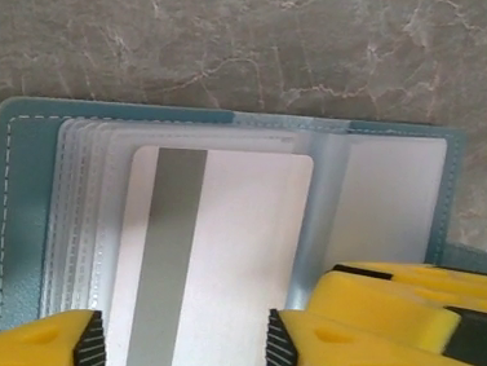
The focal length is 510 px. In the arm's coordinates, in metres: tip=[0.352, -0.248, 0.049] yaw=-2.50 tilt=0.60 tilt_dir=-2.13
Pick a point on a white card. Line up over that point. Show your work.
White card: at (217, 260)
Going straight down, the gripper lands at: (131, 282)
Error right in the picture ≈ 0.023 m
Error up in the picture ≈ -0.001 m
Picture right, in the arm's axes = (cos(yaw), sin(yaw)) = (cos(-2.50), sin(-2.50)) = (-0.801, -0.598)
Picture up, in the arm's axes = (-sin(yaw), cos(yaw)) = (0.598, -0.801)
Move = error right * picture right + error up * picture up = 0.023 * (-0.801, -0.598) + (-0.001) * (0.598, -0.801) = (-0.019, -0.013) m
Goal = tip + move = (0.352, -0.248) + (-0.019, -0.013) = (0.333, -0.261) m
Distance to move = sqrt((-0.019)^2 + (-0.013)^2) = 0.023 m
Lined up before moving (within 0.02 m)? 0.023 >= 0.02, so no
